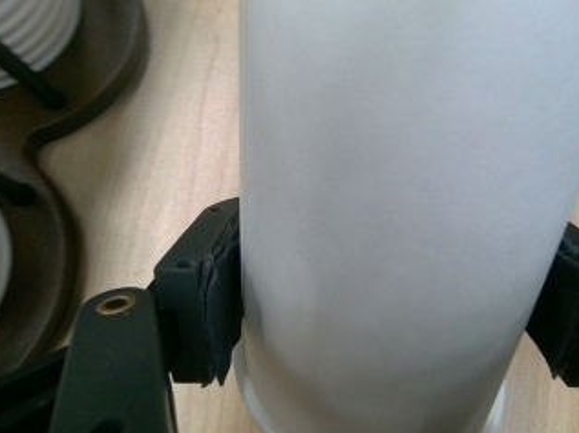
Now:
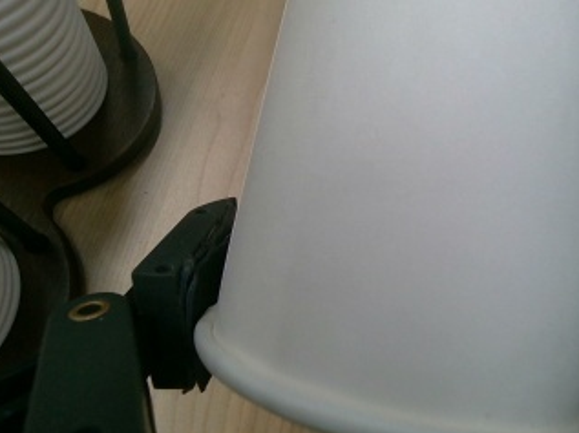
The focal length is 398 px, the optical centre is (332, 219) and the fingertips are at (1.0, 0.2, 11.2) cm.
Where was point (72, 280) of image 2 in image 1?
[66, 234]
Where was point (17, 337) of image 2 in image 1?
[13, 299]
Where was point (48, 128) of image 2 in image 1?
[16, 63]
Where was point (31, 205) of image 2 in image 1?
[10, 151]
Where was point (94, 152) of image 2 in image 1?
[73, 86]
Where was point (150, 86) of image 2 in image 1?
[132, 3]
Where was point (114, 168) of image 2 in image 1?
[100, 105]
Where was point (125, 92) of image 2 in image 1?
[102, 10]
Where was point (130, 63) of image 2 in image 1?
out of view
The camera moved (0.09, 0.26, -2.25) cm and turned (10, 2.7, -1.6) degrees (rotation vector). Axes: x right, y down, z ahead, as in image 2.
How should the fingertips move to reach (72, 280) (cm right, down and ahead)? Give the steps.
In image 1: (66, 234)
Lens distortion: small
Without the rotation = (66, 234) rotated by (-10, -2.7, 1.6) degrees = (31, 298)
Parallax in x = 31 - 72 = -41 px
Pixels from centre = 31 - 332 = -301 px
Depth = (focal length * move right - pixels from centre * move ahead) / parallax = (398 * 0.09 - (-301) * (-2.25)) / (-41) = (35.82 - 677.25) / (-41) = -641.43 / (-41) = 15.6 cm
Right of the camera = (x - centre x) * depth / focal length = (72 - 332) * 15.6 / 398 = -10.2 cm
Down from the camera = (y - centre y) * depth / focal length = (280 - 219) * 15.6 / 398 = 2.4 cm
Offset = (right, down, depth) - fingertips = (-10.2, 2.4, 15.6) - (1.0, 0.2, 11.2) = (-11.2, 2.2, 4.4) cm
Is that point where the fingertips would close? no
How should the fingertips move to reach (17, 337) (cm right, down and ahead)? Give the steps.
In image 1: (13, 299)
Lens distortion: small
Without the rotation = (13, 299) rotated by (-10, -2.7, 1.6) degrees = (-40, 369)
Parallax in x = -40 - 17 = -57 px
Pixels from centre = -40 - 332 = -372 px
Depth = (focal length * move right - pixels from centre * move ahead) / parallax = (398 * 0.09 - (-372) * (-2.25)) / (-57) = (35.82 - 837) / (-57) = -801.18 / (-57) = 14.1 cm
Right of the camera = (x - centre x) * depth / focal length = (17 - 332) * 14.1 / 398 = -11.2 cm
Down from the camera = (y - centre y) * depth / focal length = (337 - 219) * 14.1 / 398 = 4.2 cm
Offset = (right, down, depth) - fingertips = (-11.2, 4.2, 14.1) - (1.0, 0.2, 11.2) = (-12.2, 4.0, 2.9) cm
Is that point where the fingertips would close? no
